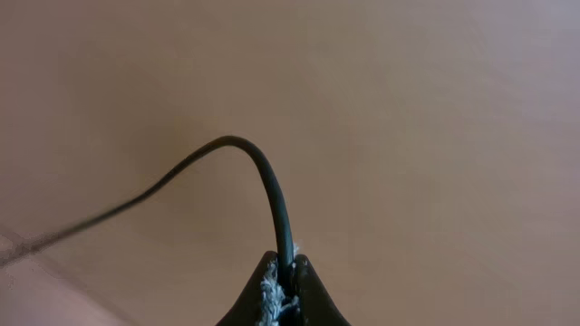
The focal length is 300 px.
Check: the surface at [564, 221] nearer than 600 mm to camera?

yes

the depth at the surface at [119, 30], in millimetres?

240 mm

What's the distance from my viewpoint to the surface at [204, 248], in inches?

11.8 in

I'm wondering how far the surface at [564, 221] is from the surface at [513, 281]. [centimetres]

6.9 cm

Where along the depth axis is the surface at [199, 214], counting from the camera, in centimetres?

28.6 cm

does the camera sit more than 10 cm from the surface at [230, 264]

yes

